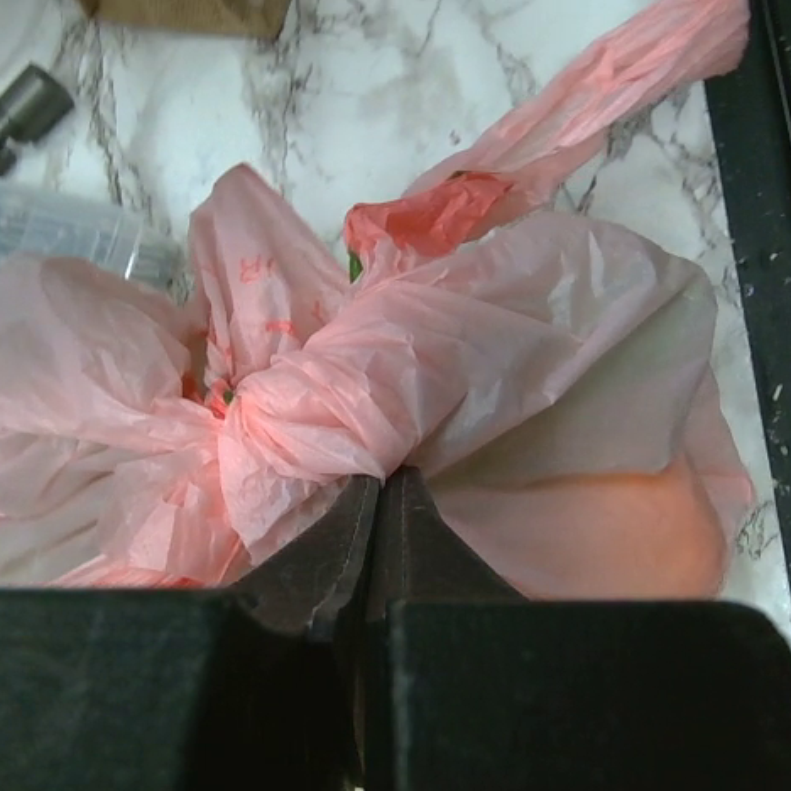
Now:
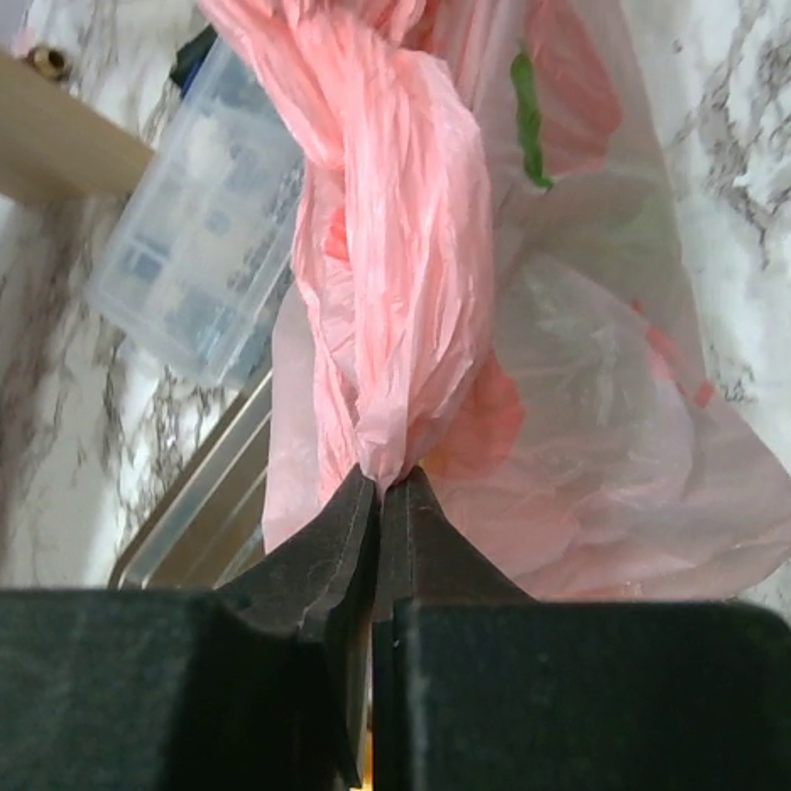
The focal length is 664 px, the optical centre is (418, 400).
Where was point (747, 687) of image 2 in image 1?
on the gripper
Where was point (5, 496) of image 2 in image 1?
out of view
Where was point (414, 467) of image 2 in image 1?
moved
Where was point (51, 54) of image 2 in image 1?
out of view
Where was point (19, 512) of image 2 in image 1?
out of view
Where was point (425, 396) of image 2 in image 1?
moved
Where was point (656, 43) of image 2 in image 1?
[433, 136]
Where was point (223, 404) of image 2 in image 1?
hidden
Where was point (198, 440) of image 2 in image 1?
hidden
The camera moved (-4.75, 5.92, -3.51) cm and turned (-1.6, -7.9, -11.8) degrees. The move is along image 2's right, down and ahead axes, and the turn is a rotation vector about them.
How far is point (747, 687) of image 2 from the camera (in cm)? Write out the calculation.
Match in image 1: it moves with the camera, so can't triangulate
Depth by eye ≈ 3.1 cm
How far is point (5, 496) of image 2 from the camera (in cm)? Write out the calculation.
Match in image 1: out of view, so can't triangulate
Depth by eye ≈ 49.5 cm
